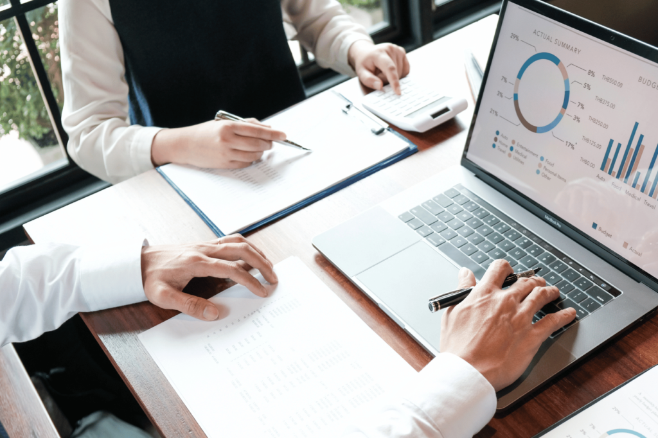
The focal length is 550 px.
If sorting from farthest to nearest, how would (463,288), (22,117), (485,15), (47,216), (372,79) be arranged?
(485,15) → (22,117) → (372,79) → (47,216) → (463,288)

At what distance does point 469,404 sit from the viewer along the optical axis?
2.10 ft

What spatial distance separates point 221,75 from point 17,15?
71 centimetres

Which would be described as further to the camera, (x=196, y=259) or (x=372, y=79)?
(x=372, y=79)

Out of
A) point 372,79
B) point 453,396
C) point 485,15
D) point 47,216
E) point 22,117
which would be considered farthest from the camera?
point 485,15

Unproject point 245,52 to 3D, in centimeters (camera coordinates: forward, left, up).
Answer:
(150, 23, 45)

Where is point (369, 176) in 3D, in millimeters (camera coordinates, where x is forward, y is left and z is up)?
(1069, -79, 82)

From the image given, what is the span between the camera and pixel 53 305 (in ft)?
2.92

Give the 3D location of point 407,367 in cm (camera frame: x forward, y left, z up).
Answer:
(73, -10, -20)

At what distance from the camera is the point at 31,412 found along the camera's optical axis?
1232 mm

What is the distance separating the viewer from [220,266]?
851 millimetres

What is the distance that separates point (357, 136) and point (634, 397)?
71 centimetres

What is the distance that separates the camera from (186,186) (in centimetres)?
109

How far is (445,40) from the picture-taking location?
147cm

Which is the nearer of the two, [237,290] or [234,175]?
[237,290]

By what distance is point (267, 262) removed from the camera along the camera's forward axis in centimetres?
86

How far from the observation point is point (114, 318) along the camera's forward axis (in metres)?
0.86

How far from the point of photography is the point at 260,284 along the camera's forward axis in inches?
33.5

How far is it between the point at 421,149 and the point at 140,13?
0.74 m

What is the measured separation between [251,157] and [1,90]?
1129 mm

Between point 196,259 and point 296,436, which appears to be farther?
point 196,259

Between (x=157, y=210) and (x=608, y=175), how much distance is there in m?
0.78

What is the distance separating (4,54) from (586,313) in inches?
70.6
